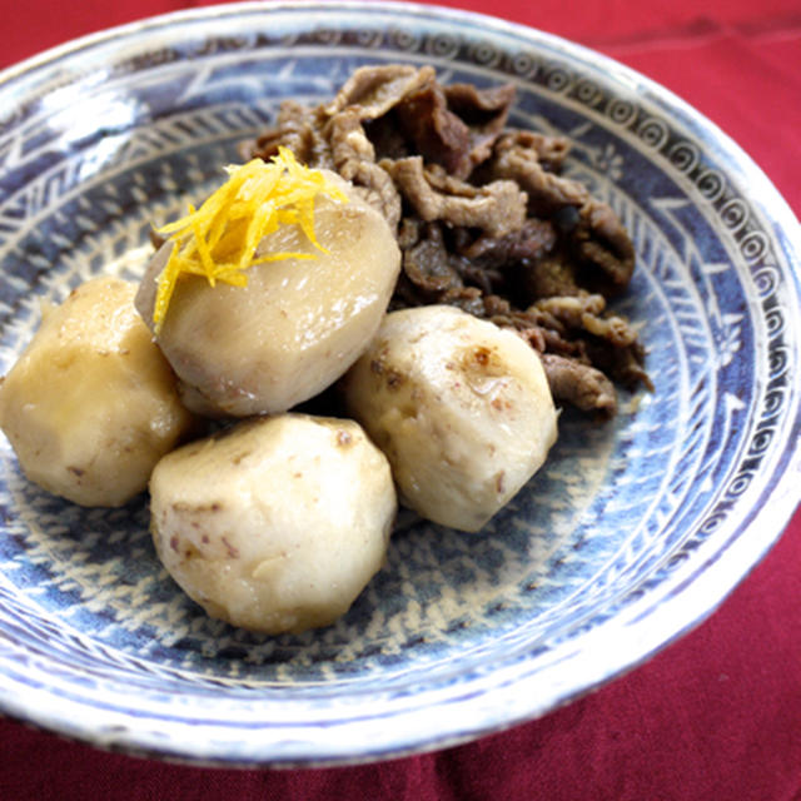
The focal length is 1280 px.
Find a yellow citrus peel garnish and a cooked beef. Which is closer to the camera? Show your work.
Yellow citrus peel garnish: pixel (243, 223), depth ≈ 24.1 cm
Cooked beef: pixel (481, 219), depth ≈ 29.1 cm
Compare the depths: 24.1 < 29.1
Answer: yellow citrus peel garnish
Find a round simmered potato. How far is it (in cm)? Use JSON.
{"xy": [279, 313], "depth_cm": 24.0}
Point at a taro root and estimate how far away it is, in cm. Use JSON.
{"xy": [275, 520], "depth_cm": 23.5}
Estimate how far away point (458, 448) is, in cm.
25.1
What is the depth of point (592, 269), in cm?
31.3
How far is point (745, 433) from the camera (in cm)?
25.6
